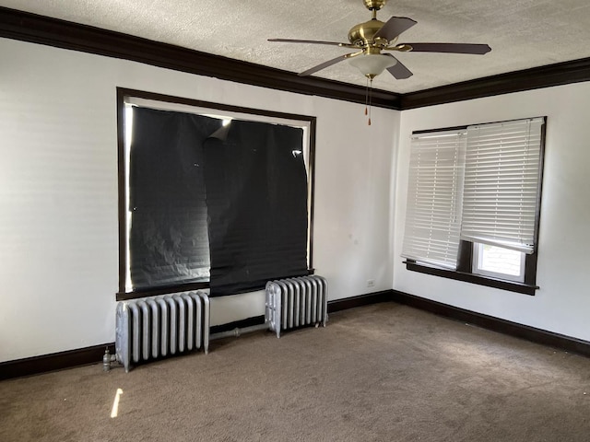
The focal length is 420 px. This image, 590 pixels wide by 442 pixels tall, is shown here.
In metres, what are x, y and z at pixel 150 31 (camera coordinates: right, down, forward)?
(-1.13, -1.48, 3.32)

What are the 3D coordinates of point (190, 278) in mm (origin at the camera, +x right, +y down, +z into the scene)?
(-987, 544, 4000)

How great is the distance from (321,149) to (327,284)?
1538 mm

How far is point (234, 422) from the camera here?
273 cm

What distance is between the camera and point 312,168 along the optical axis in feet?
15.7

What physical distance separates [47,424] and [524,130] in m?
4.73

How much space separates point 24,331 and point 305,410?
2.20 meters

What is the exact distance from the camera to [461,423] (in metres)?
2.78

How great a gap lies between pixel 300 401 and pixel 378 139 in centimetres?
350

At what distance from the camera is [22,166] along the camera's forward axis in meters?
3.14

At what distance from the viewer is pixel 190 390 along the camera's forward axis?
3119mm

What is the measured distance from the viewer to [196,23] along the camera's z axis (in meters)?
3.11

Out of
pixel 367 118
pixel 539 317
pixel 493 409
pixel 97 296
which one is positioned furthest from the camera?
pixel 367 118

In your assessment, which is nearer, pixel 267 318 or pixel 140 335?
pixel 140 335

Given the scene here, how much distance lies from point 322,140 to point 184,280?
219 cm

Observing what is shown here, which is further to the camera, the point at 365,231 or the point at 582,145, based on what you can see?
the point at 365,231

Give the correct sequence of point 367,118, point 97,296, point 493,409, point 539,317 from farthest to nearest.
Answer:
point 367,118
point 539,317
point 97,296
point 493,409

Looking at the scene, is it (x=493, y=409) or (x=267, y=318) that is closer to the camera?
(x=493, y=409)

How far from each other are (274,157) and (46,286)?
2.40 metres

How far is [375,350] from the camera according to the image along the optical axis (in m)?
3.99

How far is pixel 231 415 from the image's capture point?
2.80m

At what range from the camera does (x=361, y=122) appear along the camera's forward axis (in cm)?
523

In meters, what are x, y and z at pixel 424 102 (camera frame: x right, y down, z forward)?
(1.61, -1.47, 5.27)
